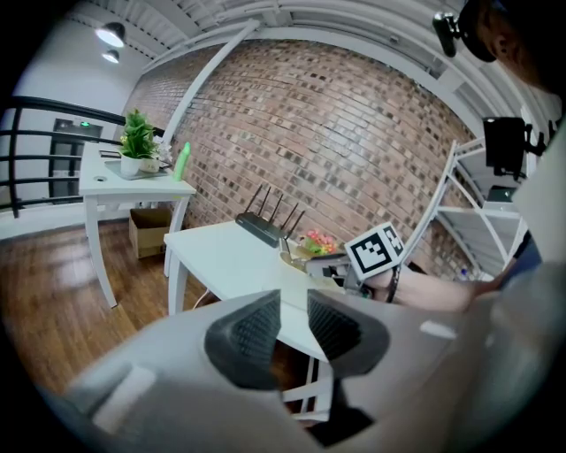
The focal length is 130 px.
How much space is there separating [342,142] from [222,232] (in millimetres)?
807

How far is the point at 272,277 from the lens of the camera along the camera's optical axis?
0.324 metres

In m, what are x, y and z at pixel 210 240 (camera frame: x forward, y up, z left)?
(0.419, -0.050, 0.256)

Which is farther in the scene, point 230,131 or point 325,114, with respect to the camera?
point 230,131

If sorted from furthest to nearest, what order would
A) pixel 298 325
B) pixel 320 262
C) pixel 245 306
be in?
1. pixel 298 325
2. pixel 320 262
3. pixel 245 306

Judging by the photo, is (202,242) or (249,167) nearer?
(202,242)

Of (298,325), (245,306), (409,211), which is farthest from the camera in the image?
(409,211)

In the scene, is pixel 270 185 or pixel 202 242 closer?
pixel 202 242

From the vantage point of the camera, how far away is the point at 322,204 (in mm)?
771

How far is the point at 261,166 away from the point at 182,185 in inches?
19.48

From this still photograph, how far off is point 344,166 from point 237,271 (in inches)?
29.97

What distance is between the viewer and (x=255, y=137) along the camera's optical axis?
0.803 metres

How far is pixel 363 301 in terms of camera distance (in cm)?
7.7

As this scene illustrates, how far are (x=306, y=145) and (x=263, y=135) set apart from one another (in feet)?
0.997

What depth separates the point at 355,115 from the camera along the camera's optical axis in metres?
0.635

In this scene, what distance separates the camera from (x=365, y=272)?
0.600ft

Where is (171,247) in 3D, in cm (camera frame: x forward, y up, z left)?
(31.1, -6.2, 32.9)

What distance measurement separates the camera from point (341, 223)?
0.758 metres

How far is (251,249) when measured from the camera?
1.677 feet

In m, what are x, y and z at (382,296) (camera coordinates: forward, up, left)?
(0.181, -0.120, -0.163)

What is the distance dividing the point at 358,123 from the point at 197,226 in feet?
4.618

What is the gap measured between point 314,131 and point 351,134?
0.744 ft

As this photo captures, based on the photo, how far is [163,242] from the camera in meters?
0.910
